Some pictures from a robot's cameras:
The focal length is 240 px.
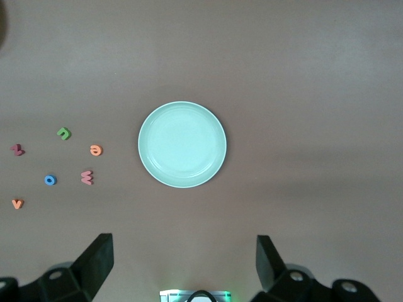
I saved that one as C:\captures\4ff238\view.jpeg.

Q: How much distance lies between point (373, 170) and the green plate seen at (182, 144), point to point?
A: About 45.1 cm
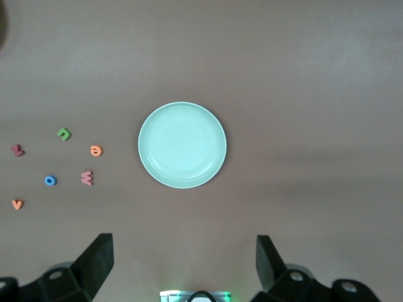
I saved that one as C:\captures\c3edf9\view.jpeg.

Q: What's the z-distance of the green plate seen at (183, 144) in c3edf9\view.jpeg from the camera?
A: About 56.4 cm
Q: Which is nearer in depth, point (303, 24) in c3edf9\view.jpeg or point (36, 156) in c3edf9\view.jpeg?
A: Point (303, 24) in c3edf9\view.jpeg
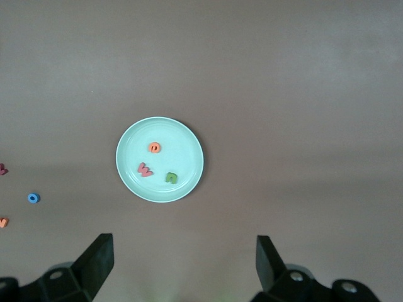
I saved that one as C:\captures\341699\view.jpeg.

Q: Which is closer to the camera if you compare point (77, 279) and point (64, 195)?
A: Point (77, 279)
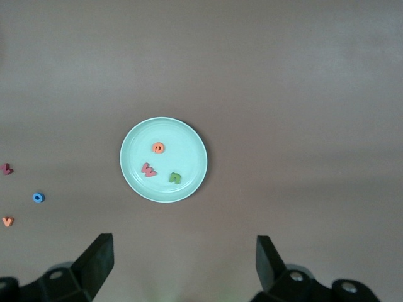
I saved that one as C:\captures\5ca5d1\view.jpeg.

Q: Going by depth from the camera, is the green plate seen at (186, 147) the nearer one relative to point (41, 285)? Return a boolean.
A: False
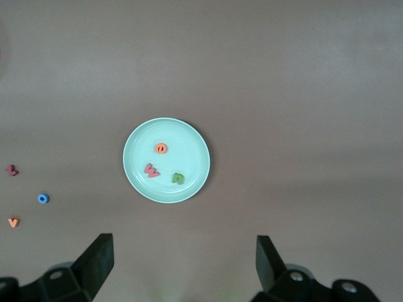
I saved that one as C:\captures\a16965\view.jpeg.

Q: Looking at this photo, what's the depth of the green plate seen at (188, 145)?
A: About 55.3 cm
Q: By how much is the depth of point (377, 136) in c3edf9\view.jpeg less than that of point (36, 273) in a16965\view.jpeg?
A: 12.0 cm
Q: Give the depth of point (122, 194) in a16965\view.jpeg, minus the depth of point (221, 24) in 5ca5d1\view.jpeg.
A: 9.6 cm
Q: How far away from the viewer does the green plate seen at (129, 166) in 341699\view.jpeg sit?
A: About 56.8 cm
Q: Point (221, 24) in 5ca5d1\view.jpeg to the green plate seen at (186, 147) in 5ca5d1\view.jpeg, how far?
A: About 26.8 cm
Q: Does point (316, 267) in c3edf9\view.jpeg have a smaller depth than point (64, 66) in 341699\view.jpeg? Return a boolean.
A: False
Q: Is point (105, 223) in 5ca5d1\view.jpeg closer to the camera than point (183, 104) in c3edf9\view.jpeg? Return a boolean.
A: False
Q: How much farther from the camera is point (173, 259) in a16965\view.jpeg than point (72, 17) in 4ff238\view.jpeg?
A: 11.1 cm
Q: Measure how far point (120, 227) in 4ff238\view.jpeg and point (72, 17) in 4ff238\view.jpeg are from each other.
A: About 49.8 cm
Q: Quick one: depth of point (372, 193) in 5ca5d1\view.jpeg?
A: About 55.3 cm
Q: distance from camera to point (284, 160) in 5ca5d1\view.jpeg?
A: About 55.1 cm
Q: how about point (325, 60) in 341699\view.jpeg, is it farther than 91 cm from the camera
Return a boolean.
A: False
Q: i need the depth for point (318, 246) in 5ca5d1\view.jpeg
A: About 58.9 cm
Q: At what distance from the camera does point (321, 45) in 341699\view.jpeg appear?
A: About 50.1 cm
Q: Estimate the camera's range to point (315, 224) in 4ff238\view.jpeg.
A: About 60.3 cm
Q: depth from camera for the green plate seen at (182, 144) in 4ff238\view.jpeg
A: About 56.4 cm
